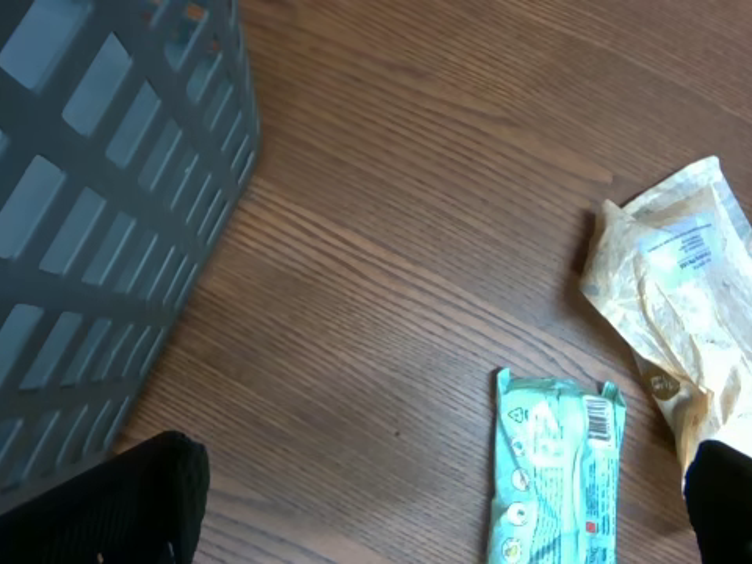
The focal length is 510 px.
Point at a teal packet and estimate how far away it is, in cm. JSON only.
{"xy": [558, 433], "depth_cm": 29.5}
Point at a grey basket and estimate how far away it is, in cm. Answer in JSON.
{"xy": [99, 133], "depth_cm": 14.3}
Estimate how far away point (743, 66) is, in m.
0.383
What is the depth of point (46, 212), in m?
0.135
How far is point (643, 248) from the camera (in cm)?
30.0
